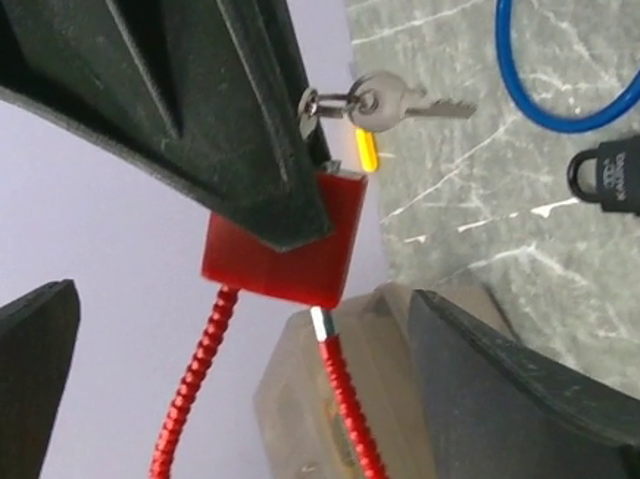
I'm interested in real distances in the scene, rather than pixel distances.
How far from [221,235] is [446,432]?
6.4 cm

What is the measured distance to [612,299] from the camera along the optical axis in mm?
511

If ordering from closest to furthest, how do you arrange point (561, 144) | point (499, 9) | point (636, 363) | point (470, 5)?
point (636, 363)
point (561, 144)
point (499, 9)
point (470, 5)

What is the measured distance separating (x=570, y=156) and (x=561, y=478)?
0.504m

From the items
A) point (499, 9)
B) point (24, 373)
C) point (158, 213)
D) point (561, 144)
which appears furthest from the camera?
point (158, 213)

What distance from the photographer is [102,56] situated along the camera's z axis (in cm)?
13.2

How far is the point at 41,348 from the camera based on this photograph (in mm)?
119

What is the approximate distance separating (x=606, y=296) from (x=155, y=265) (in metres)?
0.459

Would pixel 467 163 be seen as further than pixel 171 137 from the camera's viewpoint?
Yes

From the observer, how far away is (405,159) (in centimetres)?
76.0

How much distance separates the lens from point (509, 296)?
62.1 cm

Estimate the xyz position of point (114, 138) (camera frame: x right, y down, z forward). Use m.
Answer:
(-0.045, -0.022, 0.134)

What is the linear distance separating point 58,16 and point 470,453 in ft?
0.386

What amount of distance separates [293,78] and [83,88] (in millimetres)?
47

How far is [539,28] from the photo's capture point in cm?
54.8

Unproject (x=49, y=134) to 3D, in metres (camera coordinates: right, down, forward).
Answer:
(-0.303, -0.118, 0.685)

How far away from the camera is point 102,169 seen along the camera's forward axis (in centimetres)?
70.5

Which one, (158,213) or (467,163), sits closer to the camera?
(467,163)

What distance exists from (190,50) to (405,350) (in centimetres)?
48.0

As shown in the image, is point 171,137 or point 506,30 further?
point 506,30

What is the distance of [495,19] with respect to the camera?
0.592 m

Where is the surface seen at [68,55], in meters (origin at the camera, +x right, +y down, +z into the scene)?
(-0.055, -0.040, 0.133)

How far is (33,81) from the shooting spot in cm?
13.4
